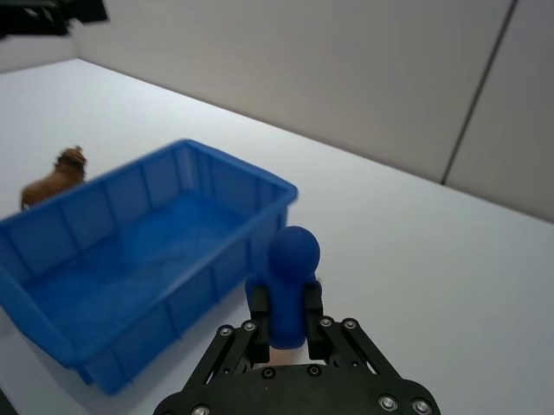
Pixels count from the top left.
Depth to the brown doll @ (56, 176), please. 38.6 cm
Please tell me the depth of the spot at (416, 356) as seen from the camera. 28.3 cm
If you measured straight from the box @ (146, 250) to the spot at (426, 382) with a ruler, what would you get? 29.0 cm
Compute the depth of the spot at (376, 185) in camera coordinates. 48.0 cm
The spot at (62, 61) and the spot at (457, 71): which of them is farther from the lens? the spot at (62, 61)
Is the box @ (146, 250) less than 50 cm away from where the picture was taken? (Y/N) Y
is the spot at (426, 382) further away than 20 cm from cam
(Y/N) Y
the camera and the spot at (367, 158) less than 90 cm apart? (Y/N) Y
